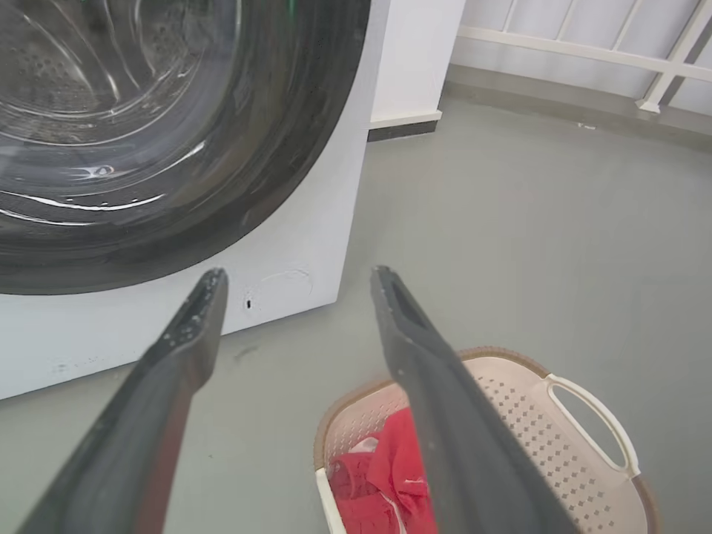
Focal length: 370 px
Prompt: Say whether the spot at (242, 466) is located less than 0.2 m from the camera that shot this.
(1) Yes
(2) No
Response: 2

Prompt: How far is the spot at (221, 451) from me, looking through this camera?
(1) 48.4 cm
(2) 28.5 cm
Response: 1

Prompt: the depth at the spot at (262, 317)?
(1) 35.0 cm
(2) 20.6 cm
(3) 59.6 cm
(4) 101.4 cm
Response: 3

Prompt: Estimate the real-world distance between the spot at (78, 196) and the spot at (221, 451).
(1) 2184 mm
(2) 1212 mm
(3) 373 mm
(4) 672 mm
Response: 3

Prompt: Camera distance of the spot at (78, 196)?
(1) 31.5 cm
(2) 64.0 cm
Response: 1

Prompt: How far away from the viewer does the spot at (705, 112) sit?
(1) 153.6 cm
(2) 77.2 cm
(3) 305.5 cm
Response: 1

